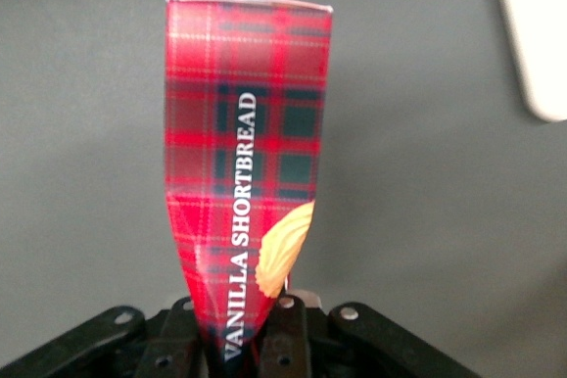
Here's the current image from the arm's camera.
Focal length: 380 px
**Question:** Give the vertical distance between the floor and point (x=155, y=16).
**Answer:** 0.000 m

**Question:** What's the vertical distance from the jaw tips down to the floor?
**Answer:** 0.203 m

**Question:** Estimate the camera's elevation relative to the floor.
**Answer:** 0.355 m

